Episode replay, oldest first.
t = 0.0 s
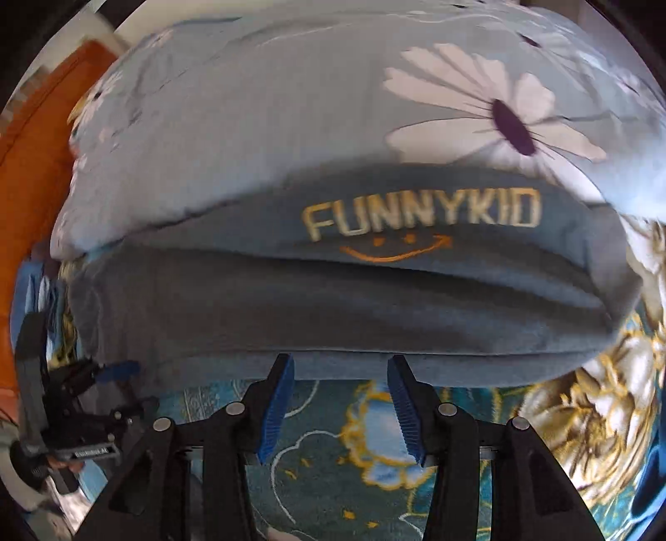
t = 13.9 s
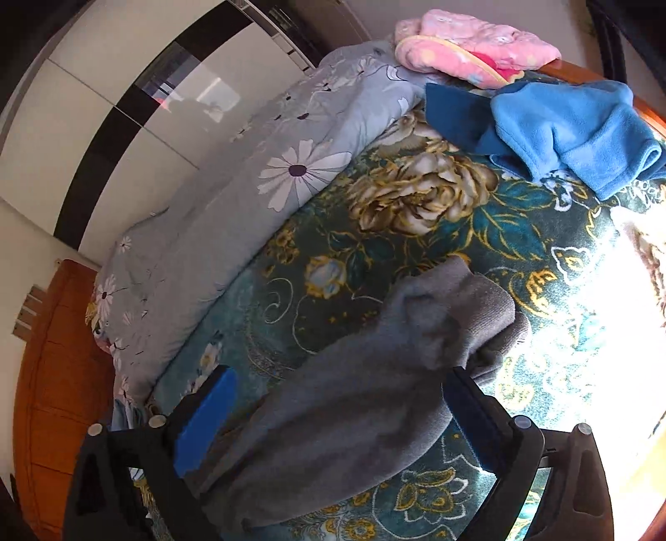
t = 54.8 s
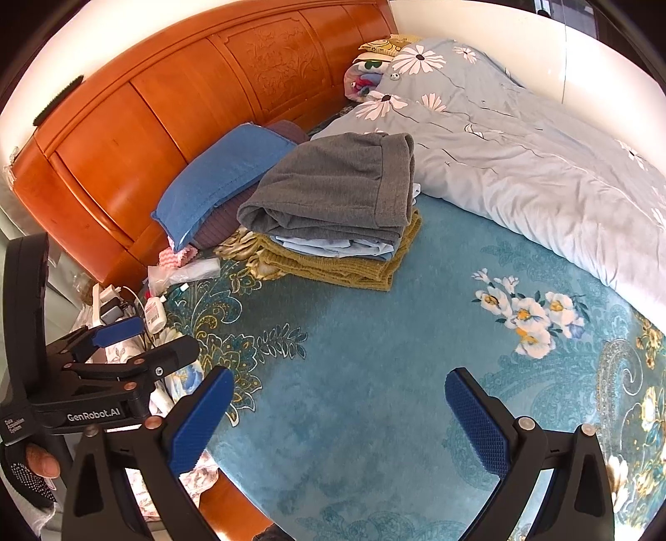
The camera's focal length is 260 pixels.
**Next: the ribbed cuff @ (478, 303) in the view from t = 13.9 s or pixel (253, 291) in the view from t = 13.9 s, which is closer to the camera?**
Looks like the ribbed cuff @ (478, 303) in the view from t = 13.9 s.

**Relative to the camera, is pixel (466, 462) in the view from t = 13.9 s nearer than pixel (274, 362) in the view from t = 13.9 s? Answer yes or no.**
Yes

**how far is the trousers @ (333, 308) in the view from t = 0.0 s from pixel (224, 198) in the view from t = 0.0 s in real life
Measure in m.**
About 0.142 m apart.

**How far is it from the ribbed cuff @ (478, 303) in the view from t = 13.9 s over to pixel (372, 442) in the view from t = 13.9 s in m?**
I'd say 0.163 m.

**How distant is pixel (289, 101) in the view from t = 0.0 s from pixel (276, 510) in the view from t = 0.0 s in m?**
About 0.321 m.

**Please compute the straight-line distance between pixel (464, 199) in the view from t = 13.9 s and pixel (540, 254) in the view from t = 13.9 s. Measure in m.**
approx 0.128 m

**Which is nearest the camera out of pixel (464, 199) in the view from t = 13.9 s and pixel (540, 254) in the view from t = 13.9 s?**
Pixel (540, 254) in the view from t = 13.9 s is closer to the camera.

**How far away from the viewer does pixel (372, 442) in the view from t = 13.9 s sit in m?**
The camera is 0.219 m from pixel (372, 442) in the view from t = 13.9 s.

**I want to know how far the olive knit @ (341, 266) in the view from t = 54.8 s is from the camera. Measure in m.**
Roughly 0.411 m.

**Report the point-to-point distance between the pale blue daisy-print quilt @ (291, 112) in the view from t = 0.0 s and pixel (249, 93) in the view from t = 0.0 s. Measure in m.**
~0.074 m

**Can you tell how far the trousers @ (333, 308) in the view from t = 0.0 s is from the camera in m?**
That's 0.166 m.

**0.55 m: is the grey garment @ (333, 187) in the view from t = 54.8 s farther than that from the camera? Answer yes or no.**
No

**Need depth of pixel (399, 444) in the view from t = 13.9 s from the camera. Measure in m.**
Somewhere near 0.200 m.

